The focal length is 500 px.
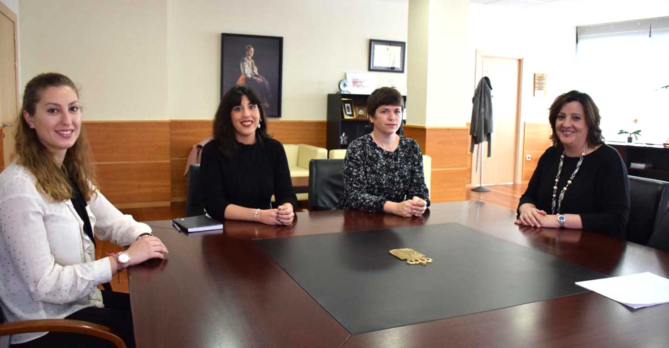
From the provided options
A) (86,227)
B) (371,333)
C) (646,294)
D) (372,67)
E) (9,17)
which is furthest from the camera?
(372,67)

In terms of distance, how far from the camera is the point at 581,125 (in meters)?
2.17

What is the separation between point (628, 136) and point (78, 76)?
6879 mm

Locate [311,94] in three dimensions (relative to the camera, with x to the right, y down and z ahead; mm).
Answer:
(-309, -1049, 6621)

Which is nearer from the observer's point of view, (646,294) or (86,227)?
(646,294)

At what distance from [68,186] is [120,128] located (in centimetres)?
441

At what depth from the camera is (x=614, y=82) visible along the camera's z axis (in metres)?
7.39

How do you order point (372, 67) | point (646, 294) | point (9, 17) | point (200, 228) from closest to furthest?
point (646, 294), point (200, 228), point (9, 17), point (372, 67)

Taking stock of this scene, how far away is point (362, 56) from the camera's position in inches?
267

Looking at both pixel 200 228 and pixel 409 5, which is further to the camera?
pixel 409 5

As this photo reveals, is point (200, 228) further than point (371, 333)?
Yes

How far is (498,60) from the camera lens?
749 centimetres

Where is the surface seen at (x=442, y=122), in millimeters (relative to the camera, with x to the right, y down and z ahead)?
(1129, -537, 5254)

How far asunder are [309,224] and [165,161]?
13.9 ft

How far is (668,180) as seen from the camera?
20.3 feet

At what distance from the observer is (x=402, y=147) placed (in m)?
2.54

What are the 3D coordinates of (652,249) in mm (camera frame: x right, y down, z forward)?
(1130, 270, 1787)

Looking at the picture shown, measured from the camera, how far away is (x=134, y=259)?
1535 millimetres

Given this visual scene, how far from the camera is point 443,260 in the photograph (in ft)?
5.24

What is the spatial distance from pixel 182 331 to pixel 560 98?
1932 millimetres

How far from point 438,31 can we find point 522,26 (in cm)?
311

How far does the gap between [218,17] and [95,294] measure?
4993mm

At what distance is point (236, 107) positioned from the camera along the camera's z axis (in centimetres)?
235
